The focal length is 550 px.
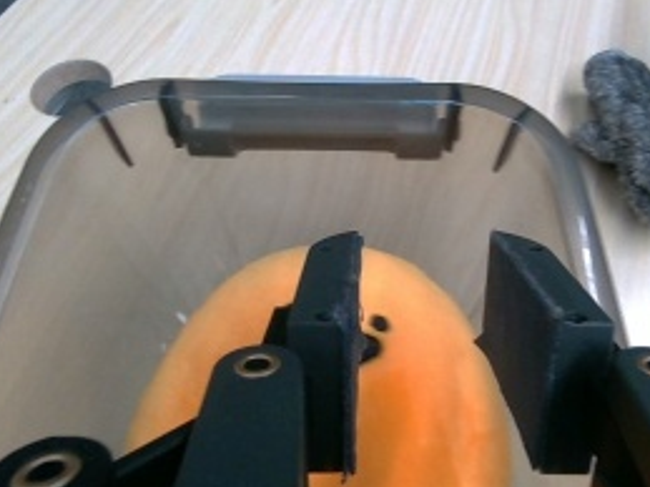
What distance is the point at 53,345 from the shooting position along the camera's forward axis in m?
0.168

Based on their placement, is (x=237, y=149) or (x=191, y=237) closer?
(x=237, y=149)

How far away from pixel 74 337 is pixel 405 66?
0.267 metres

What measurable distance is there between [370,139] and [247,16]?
244mm

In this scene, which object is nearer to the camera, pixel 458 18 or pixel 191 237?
pixel 191 237

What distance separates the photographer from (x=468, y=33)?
372mm

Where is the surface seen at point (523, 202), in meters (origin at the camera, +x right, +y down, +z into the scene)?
(0.066, -0.014, 0.175)

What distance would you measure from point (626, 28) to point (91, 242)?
37.6cm

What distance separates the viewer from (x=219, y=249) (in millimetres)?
242

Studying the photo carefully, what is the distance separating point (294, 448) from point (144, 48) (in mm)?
374

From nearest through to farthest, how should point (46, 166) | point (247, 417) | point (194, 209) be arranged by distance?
point (247, 417) → point (46, 166) → point (194, 209)

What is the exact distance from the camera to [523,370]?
0.081 meters

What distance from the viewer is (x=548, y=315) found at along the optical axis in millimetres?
73

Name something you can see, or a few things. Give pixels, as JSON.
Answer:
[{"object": "orange fruit", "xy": [397, 402]}]

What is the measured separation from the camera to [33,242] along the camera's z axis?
158 mm

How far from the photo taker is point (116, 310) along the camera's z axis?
208mm

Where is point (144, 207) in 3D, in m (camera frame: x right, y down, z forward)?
(-0.066, -0.013, 0.207)

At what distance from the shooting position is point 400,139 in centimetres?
18.9
